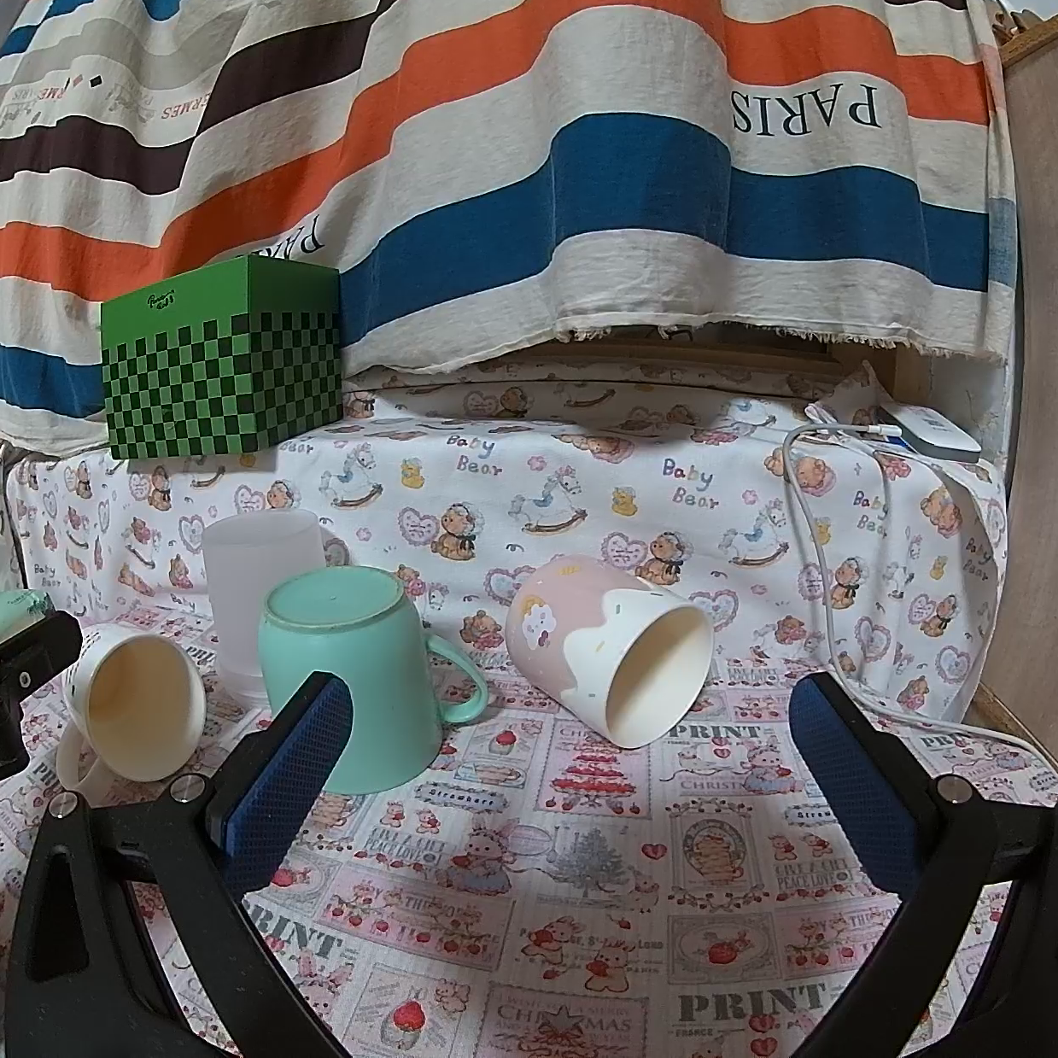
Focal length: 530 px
Q1. Hit the teal mug sideways toward the nearest side edge of the frame. Which way is that, right or left?
A1. Left.

Q2. Suppose each object is pasted where the other one was. Is the pink cup now to the right or left of the teal mug?
A2. Left.

